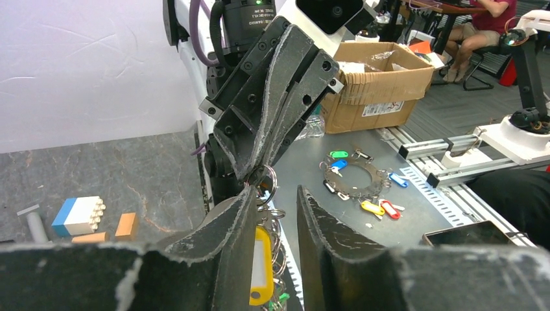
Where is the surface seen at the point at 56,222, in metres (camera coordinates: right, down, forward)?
(-0.386, 0.114, 0.479)

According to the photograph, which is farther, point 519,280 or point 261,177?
point 261,177

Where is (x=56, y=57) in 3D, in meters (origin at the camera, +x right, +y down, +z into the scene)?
(-0.495, -0.219, 0.616)

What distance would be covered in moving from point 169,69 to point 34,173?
38.0cm

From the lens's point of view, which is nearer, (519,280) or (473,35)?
(519,280)

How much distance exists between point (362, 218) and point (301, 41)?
0.446 meters

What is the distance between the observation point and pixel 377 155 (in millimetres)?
731

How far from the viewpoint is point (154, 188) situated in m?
0.601

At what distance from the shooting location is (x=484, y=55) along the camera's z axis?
10.888ft

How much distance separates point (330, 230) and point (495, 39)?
3.706 metres

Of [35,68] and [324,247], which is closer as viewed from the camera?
[324,247]

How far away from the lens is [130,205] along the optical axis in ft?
1.838

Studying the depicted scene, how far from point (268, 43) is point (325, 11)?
0.173ft

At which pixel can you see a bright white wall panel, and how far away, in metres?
(77, 65), 0.637 metres

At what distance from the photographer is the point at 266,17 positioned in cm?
26.8

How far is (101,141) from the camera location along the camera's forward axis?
0.718m

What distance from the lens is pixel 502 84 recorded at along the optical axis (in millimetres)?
3400

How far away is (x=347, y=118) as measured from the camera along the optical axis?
0.763 meters
